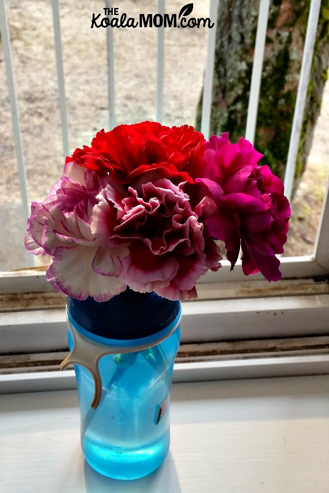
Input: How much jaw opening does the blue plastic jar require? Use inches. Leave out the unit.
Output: 2.4
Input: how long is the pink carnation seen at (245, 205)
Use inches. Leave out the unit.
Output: 3.3
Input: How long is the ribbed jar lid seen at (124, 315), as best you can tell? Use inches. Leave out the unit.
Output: 2.5
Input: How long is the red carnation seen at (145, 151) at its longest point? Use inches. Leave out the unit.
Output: 3.0
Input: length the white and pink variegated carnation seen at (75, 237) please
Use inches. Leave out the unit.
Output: 3.0
